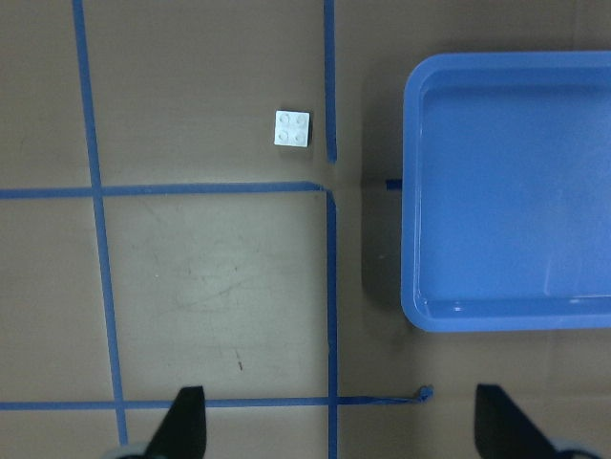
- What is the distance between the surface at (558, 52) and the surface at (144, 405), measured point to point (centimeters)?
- 57.2 cm
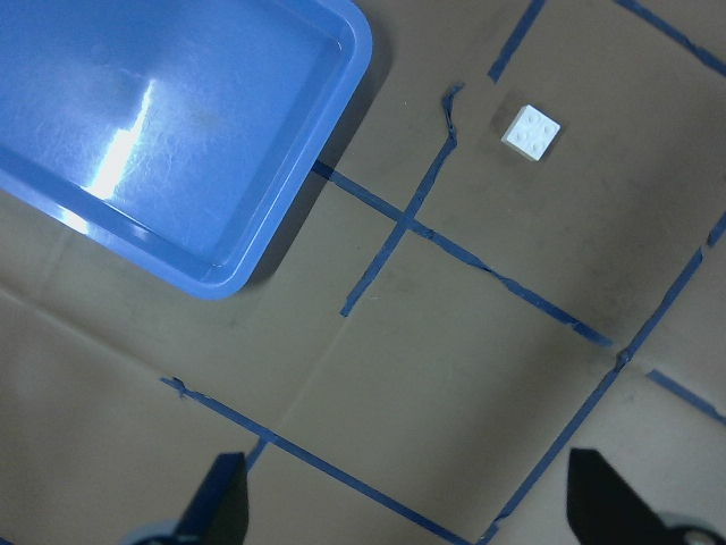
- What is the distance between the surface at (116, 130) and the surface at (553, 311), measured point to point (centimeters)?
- 40.9 cm
